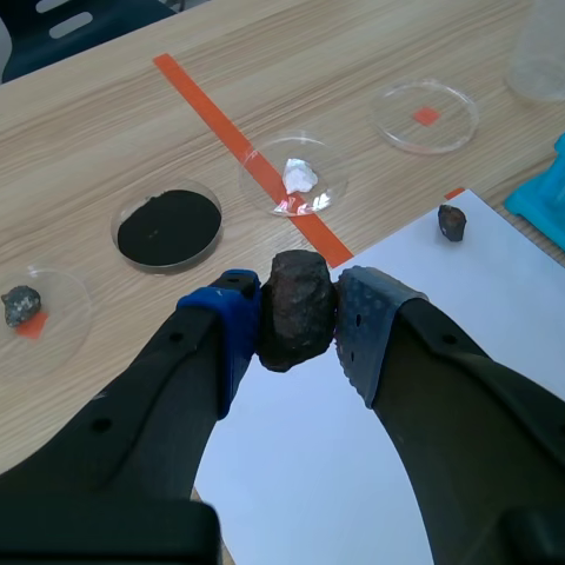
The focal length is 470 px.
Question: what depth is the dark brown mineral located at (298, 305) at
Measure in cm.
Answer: 13.3 cm

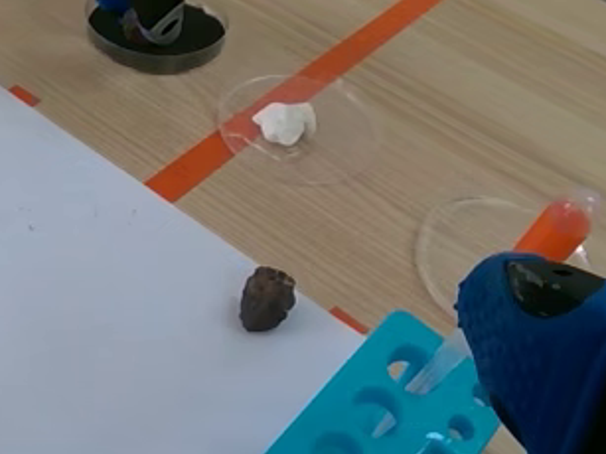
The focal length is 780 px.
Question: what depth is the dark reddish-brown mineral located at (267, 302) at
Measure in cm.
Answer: 33.6 cm

